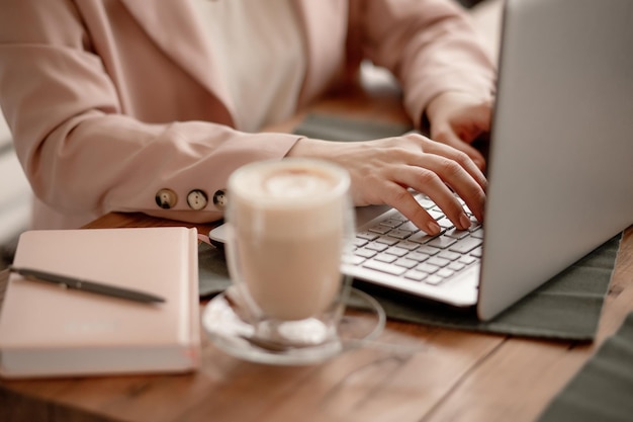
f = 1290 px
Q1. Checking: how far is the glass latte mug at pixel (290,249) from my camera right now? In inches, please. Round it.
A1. 37 inches.

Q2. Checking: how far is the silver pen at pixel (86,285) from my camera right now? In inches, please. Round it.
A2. The silver pen at pixel (86,285) sits about 40 inches away.

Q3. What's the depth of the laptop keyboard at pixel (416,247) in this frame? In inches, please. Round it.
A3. Somewhere near 44 inches.

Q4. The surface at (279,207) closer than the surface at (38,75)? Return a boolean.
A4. True

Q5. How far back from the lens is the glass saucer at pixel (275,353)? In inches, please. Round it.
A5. Roughly 38 inches from the viewpoint.

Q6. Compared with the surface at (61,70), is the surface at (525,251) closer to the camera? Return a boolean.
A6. True

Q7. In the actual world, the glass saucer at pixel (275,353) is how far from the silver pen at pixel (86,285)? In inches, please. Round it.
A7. About 6 inches apart.

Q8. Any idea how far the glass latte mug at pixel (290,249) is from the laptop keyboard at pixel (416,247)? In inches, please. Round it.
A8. About 8 inches.

